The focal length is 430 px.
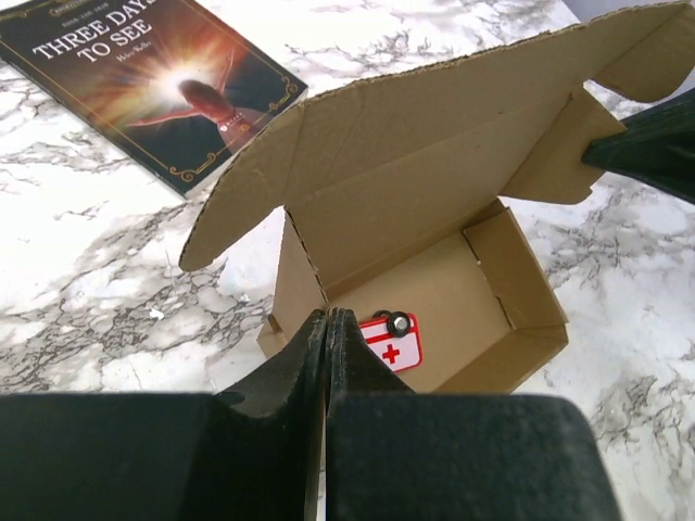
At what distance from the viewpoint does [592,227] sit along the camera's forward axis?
0.418 m

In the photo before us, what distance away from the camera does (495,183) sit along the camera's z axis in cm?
25.7

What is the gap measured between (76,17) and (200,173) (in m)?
0.175

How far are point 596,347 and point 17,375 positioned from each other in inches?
16.05

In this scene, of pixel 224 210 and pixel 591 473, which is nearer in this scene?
pixel 591 473

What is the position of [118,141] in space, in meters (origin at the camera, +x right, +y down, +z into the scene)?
(-0.167, -0.089, 0.303)

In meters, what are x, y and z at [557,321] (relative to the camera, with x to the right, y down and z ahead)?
(0.140, 0.038, 0.288)

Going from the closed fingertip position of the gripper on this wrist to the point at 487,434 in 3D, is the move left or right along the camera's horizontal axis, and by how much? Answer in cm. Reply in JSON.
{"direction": "right", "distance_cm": 1.7}

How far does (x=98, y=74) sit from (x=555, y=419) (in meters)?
0.390

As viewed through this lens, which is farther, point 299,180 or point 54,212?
point 54,212

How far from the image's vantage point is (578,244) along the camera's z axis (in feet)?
1.317

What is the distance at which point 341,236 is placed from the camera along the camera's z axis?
19.6 cm

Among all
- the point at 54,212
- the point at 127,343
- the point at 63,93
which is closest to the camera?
the point at 127,343

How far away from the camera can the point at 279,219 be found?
0.322 m

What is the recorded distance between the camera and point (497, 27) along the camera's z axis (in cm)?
53.5

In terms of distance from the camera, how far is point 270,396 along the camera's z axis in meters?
0.074

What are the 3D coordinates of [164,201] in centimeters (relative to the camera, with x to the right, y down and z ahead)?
(-13.3, -4.6, 30.2)

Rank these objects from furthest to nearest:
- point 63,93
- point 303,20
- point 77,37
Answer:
point 303,20 > point 77,37 > point 63,93

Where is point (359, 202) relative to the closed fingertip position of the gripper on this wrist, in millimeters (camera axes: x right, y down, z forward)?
(11, -45, 26)

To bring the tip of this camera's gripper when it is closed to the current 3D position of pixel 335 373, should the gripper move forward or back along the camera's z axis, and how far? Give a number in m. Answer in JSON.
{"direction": "back", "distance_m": 0.061}

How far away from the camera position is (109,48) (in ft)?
1.097

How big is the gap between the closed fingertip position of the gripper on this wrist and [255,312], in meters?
0.148

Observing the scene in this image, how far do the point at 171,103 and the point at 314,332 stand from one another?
0.940 feet

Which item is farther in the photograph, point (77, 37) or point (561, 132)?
point (77, 37)

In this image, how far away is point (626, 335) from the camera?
368 mm

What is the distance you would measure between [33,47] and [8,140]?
0.273 feet

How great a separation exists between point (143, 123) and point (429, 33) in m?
0.341
